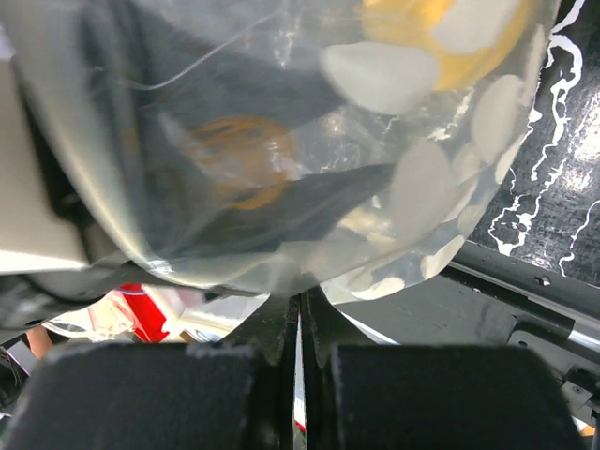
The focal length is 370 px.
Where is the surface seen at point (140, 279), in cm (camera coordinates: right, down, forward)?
(-5.3, 1.6, 11.8)

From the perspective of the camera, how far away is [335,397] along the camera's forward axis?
0.034 meters

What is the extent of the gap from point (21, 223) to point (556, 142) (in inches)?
9.70

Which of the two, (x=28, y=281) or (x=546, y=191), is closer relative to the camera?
(x=28, y=281)

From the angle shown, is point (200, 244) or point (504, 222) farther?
point (504, 222)

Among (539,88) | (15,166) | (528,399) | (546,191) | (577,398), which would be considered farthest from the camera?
(577,398)

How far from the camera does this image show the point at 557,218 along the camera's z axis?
0.229m

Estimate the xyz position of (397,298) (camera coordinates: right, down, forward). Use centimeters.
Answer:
(9.2, 6.8, 36.1)

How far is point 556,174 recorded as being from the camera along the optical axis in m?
0.216

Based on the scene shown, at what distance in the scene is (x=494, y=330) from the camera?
0.305 meters

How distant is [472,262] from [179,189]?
0.267 metres

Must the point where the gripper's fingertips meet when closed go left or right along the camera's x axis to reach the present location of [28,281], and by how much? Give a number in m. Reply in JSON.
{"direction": "left", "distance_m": 0.087}

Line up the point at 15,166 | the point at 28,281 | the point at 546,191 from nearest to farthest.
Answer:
the point at 15,166
the point at 28,281
the point at 546,191

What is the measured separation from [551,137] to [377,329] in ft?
0.873

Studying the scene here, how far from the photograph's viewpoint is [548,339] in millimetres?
271

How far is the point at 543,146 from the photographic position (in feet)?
0.696

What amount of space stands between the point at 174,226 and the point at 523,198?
8.92 inches

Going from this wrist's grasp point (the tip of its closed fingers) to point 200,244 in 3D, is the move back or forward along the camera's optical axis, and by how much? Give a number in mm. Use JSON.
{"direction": "back", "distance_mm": 56}

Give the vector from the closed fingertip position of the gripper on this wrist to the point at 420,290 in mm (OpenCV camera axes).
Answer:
(109, 37, 187)

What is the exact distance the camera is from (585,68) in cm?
18.2

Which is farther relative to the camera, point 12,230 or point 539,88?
point 539,88

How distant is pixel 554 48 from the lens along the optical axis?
185 millimetres

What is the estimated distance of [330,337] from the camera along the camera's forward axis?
0.082m

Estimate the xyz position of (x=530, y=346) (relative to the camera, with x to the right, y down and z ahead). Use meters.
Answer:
(0.176, 0.091, 0.282)

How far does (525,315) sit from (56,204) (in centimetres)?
30.9

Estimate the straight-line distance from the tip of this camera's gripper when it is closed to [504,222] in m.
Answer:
0.176

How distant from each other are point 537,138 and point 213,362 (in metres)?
0.238
